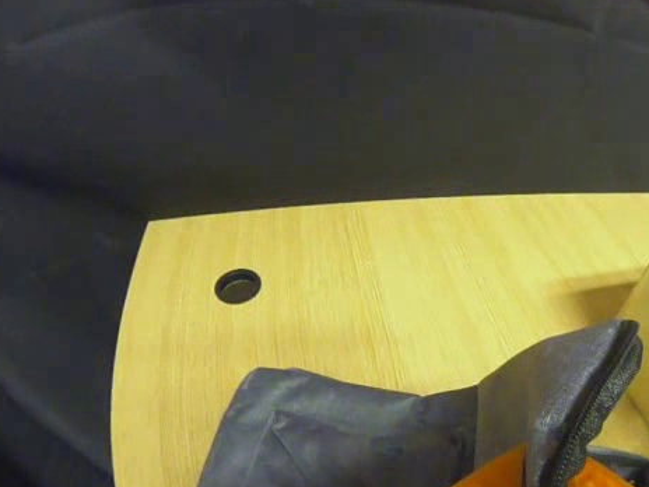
Depth estimate for pixel x=463, y=62, please. Roughly is fine.
approximately 50 cm
Does the camera see pixel x=169, y=262 from a shorter distance than pixel x=337, y=73?
no
How far does the camera sit from pixel x=602, y=396? Roughly is fine.
approximately 10 cm
Looking at this photo, what's the depth of pixel x=588, y=45? Roughly is fine.
approximately 45 cm
Could you check which is nearer to the camera, pixel x=445, y=368 or pixel x=420, y=451?
pixel x=420, y=451
Please estimate how far pixel x=463, y=62 lies from pixel x=420, y=451. Roughly is fine.
approximately 49 cm
